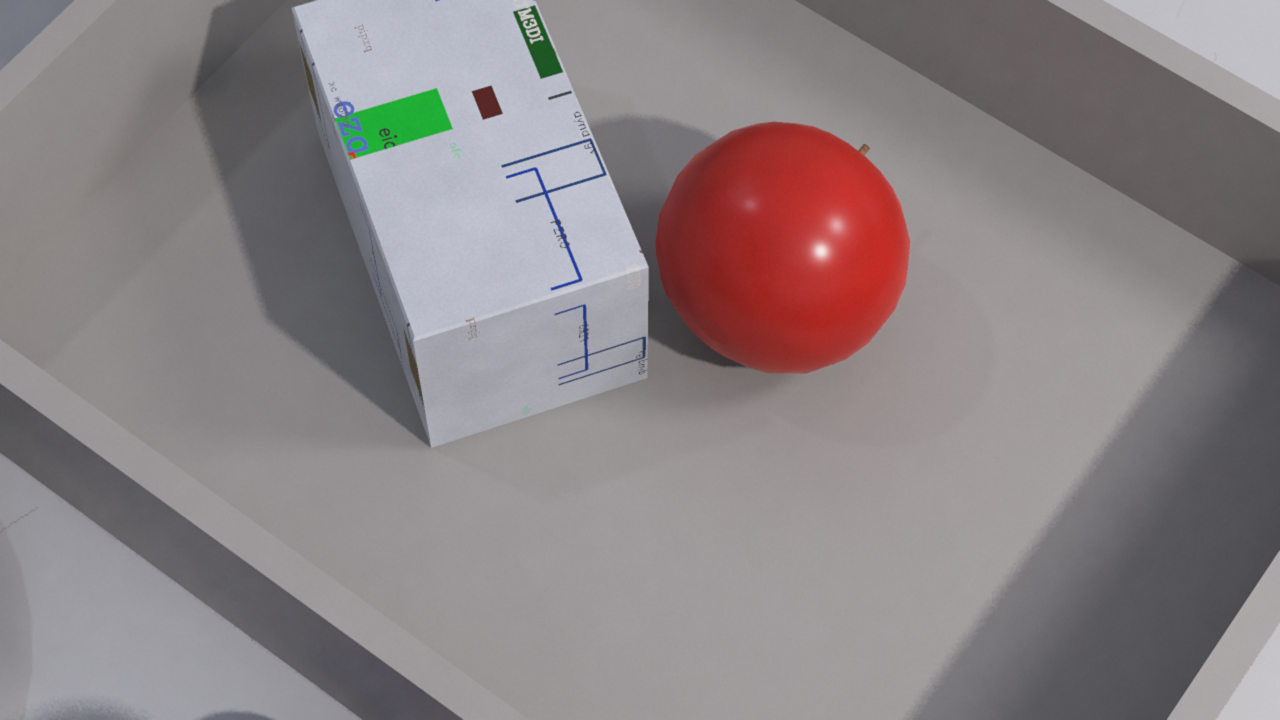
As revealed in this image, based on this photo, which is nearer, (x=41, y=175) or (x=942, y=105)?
(x=41, y=175)

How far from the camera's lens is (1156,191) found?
0.77 m

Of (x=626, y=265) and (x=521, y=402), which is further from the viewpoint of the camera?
(x=521, y=402)

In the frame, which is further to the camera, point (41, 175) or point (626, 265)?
point (41, 175)

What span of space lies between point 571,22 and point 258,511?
0.679 feet

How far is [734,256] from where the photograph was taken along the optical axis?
695 mm

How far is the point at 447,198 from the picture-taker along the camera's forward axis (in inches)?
27.58

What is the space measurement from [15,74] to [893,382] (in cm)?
28.7

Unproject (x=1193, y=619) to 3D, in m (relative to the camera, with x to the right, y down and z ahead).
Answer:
(0.167, 0.078, 0.715)

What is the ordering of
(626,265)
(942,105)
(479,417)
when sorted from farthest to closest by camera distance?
(942,105) → (479,417) → (626,265)

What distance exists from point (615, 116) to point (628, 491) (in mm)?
139

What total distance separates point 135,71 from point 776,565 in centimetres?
26.0

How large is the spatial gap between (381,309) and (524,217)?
0.285 ft

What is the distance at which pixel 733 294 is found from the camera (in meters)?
0.70

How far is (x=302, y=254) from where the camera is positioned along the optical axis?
774 millimetres

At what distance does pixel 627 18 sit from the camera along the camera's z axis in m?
0.82

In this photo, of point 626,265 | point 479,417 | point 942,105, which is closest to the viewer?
point 626,265

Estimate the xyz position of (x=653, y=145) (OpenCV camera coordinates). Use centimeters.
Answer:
(0.5, -7.2, 79.4)

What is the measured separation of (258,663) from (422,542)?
61mm

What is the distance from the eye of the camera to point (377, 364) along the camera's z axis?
2.477 feet

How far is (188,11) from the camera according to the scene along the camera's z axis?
0.77 metres

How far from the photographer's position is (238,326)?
76.1 centimetres

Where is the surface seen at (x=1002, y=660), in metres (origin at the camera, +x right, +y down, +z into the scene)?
(0.108, 0.090, 0.709)
